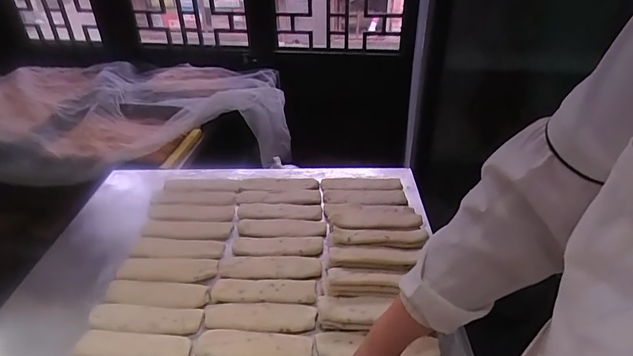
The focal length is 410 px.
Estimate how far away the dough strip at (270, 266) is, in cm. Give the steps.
Edges: (218, 267), (321, 267)
Actual size ≈ 19.6 cm
Apparent size = 321 - 218 = 103 px
Distance = focal length * actual size / apparent size = 410 * 19.6 / 103 = 78.0 cm
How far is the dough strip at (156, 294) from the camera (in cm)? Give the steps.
Edges: (106, 291), (208, 297)
Actual size ≈ 18.6 cm
Apparent size = sqrt((208 - 106)^2 + (297 - 291)^2) = 102 px
Distance = focal length * actual size / apparent size = 410 * 18.6 / 102 = 74.8 cm
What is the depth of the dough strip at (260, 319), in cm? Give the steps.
Edges: (204, 314), (315, 319)
Actual size ≈ 18.7 cm
Apparent size = sqrt((315 - 204)^2 + (319 - 314)^2) = 111 px
Distance = focal length * actual size / apparent size = 410 * 18.7 / 111 = 69.1 cm
